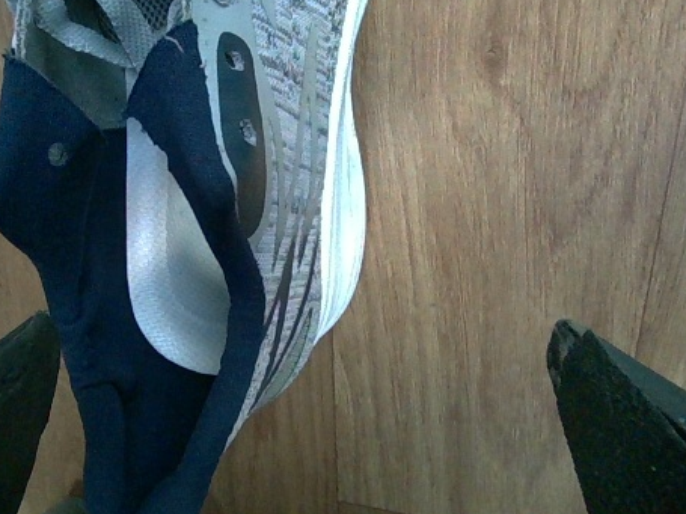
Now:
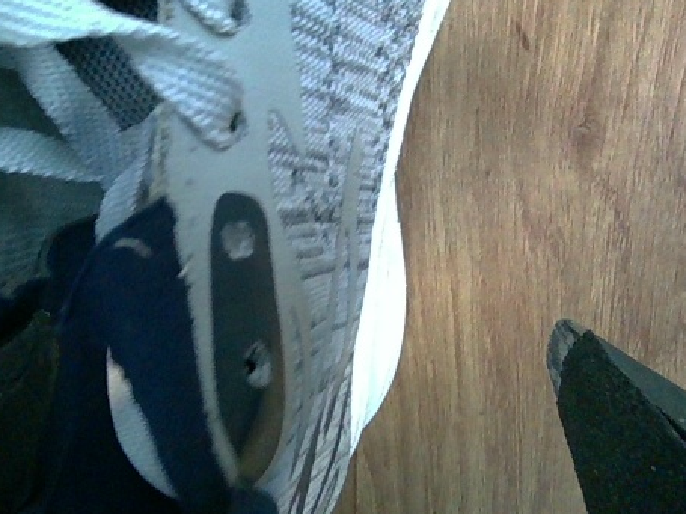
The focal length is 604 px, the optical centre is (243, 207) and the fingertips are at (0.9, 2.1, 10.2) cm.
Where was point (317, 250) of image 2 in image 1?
[286, 94]
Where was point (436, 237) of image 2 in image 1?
[387, 152]
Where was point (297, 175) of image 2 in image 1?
[271, 39]
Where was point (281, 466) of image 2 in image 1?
[265, 245]
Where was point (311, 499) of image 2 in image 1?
[290, 317]
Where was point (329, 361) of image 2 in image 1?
[298, 191]
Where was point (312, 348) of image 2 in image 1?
[285, 164]
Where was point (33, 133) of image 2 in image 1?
[91, 30]
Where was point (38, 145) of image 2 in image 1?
[94, 37]
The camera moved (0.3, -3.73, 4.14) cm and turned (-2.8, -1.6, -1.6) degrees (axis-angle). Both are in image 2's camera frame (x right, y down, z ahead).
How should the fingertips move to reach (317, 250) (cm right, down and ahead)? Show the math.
Match in image 1: (286, 94)
Lens distortion: small
Corrected for the turn = (286, 94) rotated by (2.8, 1.6, 1.6) degrees = (307, 64)
Disparity in y = 64 - 250 = -186 px
Pixels from centre = 64 - 207 = -143 px
Depth = (focal length * move down - pixels from centre * move ahead) / disparity = (604 * (-3.73) - (-143) * 4.14) / (-186) = (-2252.92 - (-592.02)) / (-186) = -1660.9 / (-186) = 8.9 cm
Right of the camera = (x - centre x) * depth / focal length = (317 - 243) * 8.9 / 604 = 1.1 cm
Down from the camera = (y - centre y) * depth / focal length = (250 - 207) * 8.9 / 604 = 0.6 cm
Offset = (right, down, depth) - fingertips = (1.1, 0.6, 8.9) - (0.9, 2.1, 10.2) = (0.2, -1.5, -1.3) cm
Is that point where the fingertips would close? no
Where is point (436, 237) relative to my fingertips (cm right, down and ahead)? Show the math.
Match in image 1: (387, 152)
Lens distortion: small
Corrected for the turn = (387, 152) rotated by (2.8, 1.6, 1.6) degrees = (408, 126)
Disparity in y = 126 - 237 = -111 px
Pixels from centre = 126 - 207 = -81 px
Depth = (focal length * move down - pixels from centre * move ahead) / disparity = (604 * (-3.73) - (-81) * 4.14) / (-111) = (-2252.92 - (-335.34)) / (-111) = -1917.58 / (-111) = 17.3 cm
Right of the camera = (x - centre x) * depth / focal length = (436 - 243) * 17.3 / 604 = 5.5 cm
Down from the camera = (y - centre y) * depth / focal length = (237 - 207) * 17.3 / 604 = 0.9 cm
Offset = (right, down, depth) - fingertips = (5.5, 0.9, 17.3) - (0.9, 2.1, 10.2) = (4.6, -1.2, 7.1) cm
Is that point where the fingertips would close? no
